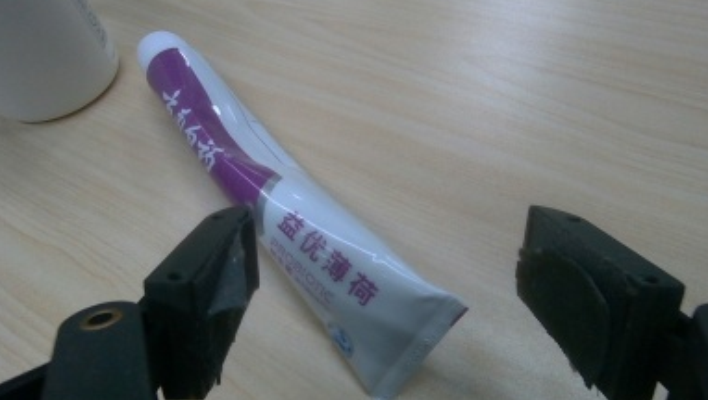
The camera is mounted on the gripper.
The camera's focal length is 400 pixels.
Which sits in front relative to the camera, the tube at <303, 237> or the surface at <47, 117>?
the tube at <303, 237>
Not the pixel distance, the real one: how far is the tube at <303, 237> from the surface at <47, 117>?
18 cm
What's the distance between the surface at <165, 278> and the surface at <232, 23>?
23 cm
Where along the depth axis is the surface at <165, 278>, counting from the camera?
6 cm
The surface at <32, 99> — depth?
20 cm
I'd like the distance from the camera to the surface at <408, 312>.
11 cm
